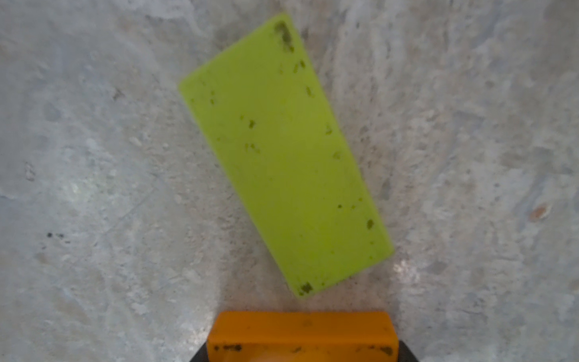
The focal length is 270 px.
- Distance of the point at (101,325) from the lens, in inches? Roughly is fine. Don't use digits.
- four inches
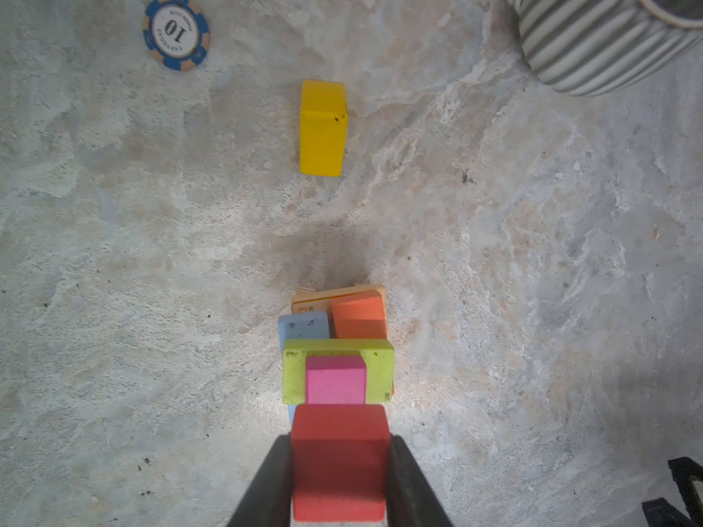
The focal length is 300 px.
- Distance of the point at (650,397) from the lens, in inches? Roughly is fine. Don't use digits.
- eleven inches
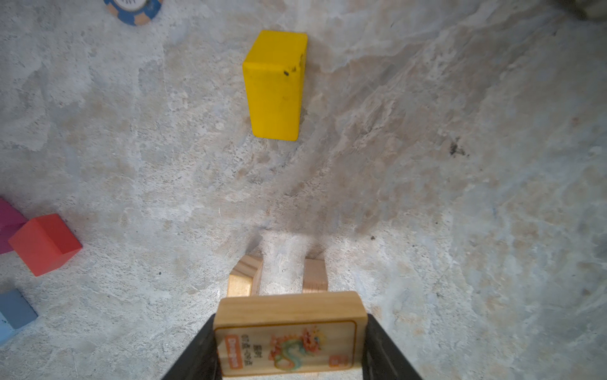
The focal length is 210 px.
- Distance of the point at (525,278) from the lens, in inches? Roughly is fine. Don't use digits.
- five inches
